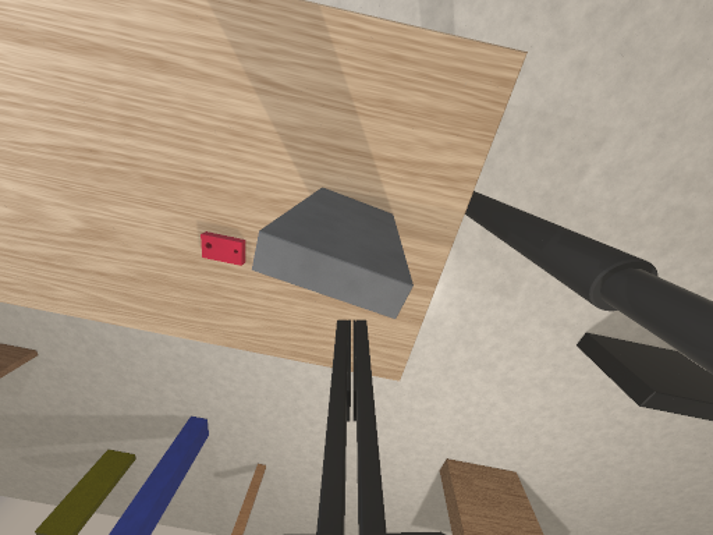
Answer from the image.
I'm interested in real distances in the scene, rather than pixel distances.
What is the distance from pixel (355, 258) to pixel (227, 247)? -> 29.9 centimetres
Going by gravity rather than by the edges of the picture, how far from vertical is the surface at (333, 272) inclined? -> 90°
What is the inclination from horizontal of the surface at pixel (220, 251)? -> 0°
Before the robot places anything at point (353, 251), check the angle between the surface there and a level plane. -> 90°
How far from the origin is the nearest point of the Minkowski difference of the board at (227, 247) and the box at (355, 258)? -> 13.2 centimetres
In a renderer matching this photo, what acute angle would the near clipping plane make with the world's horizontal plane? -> 25°
